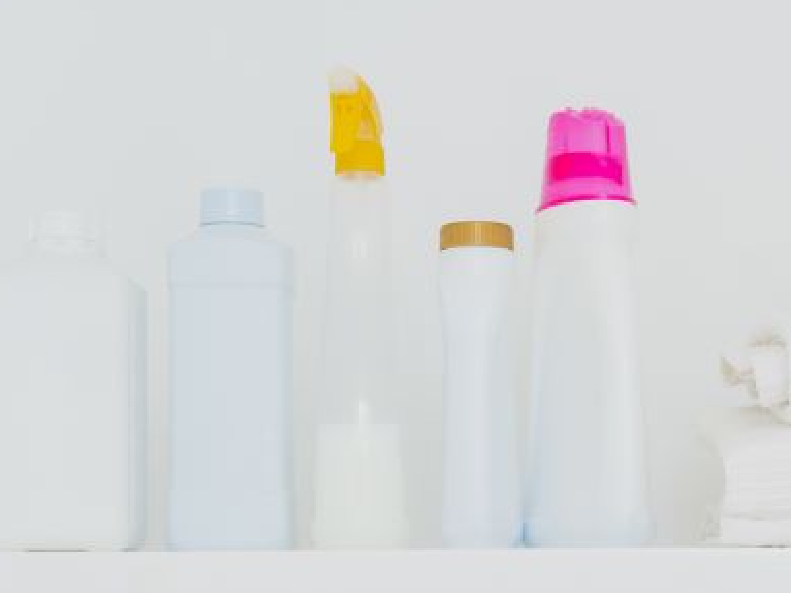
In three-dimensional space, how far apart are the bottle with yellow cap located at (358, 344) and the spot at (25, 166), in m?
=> Roughly 0.421 meters
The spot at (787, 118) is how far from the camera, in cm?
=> Roughly 178.5 centimeters
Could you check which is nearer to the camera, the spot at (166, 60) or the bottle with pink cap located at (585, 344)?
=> The bottle with pink cap located at (585, 344)
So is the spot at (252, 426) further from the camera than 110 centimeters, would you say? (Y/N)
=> Y
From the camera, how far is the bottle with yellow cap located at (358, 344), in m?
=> Roughly 1.490 meters
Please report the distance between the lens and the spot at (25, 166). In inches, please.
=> Roughly 70.2 inches
